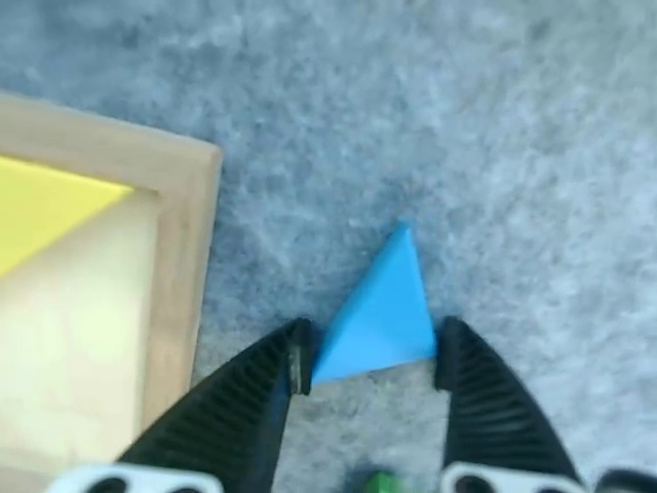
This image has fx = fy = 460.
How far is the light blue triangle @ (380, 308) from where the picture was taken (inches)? That's 4.2 in.
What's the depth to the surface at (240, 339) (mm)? Depth: 120 mm.
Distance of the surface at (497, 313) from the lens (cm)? It's roughly 11.6 cm from the lens.
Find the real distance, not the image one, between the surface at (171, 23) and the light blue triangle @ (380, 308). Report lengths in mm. 72 mm
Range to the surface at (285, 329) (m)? I'd estimate 0.113 m.
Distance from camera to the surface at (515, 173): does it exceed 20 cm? No.
